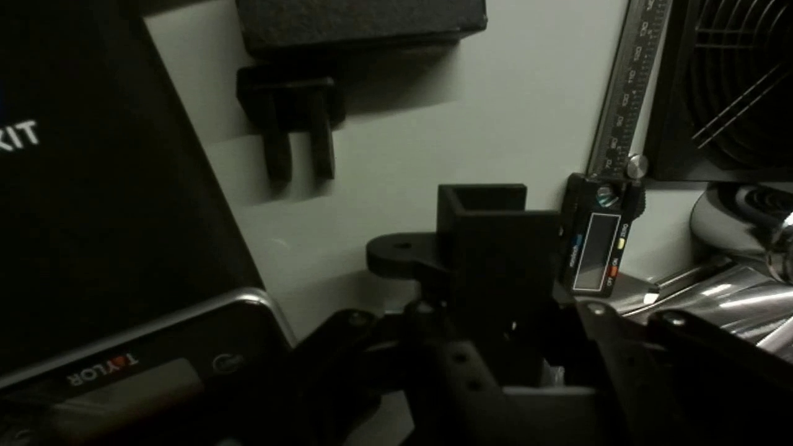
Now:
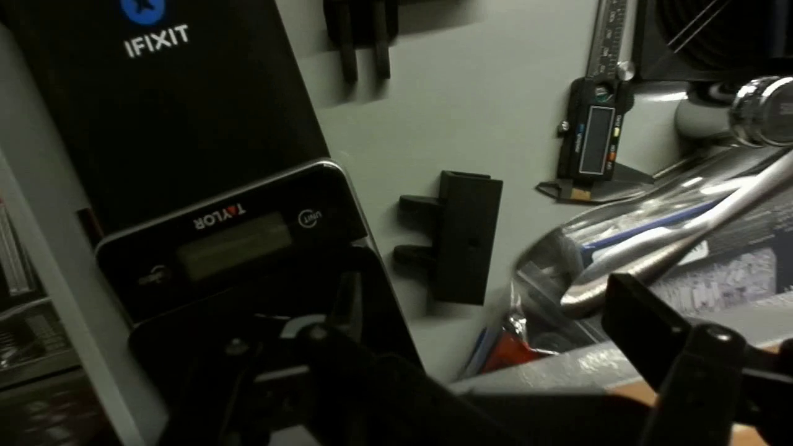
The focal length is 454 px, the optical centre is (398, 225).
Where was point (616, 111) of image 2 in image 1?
[622, 219]
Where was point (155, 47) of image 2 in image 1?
out of view
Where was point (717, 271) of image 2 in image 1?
hidden
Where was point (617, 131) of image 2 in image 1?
[621, 242]
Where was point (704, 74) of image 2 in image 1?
[732, 174]
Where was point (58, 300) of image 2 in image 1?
out of view
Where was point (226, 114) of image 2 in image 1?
[105, 236]
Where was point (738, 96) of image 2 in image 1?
[780, 228]
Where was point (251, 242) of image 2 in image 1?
[150, 395]
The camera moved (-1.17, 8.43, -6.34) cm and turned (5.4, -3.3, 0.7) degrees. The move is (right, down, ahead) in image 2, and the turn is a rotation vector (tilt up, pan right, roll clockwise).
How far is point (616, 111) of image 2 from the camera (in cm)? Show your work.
Same point in image 1: (622, 219)
Lens distortion: small
Without the rotation = (622, 219) rotated by (-5.4, 3.3, -0.7) degrees = (656, 259)
Disparity in y = 259 - 111 = 148 px
Pixels from centre = 259 - 225 = 34 px
Depth = (focal length * move down - pixels from centre * move ahead) / disparity = (454 * 8.43 - 34 * (-6.34)) / 148 = (3827.22 - (-215.56)) / 148 = 4042.78 / 148 = 27.3 cm
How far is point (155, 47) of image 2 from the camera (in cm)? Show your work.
Same point in image 1: out of view, so can't triangulate
Depth: about 23.7 cm
